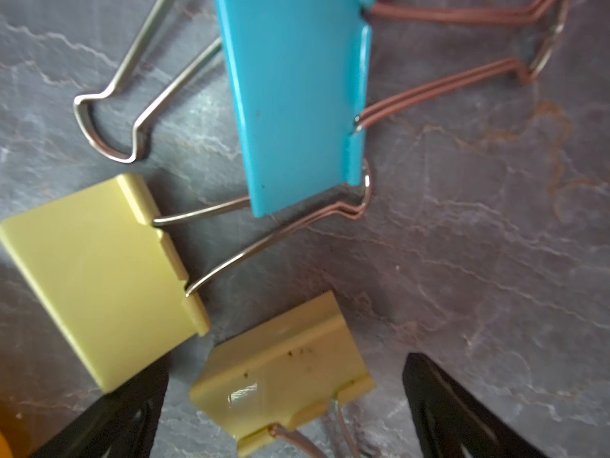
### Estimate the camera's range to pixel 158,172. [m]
0.080 m

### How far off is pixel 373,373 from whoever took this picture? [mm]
111 mm

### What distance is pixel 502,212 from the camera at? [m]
0.100 m

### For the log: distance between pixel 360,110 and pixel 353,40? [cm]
1.4 cm

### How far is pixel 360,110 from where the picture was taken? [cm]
6.7 cm

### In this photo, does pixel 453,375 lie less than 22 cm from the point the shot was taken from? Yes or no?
yes

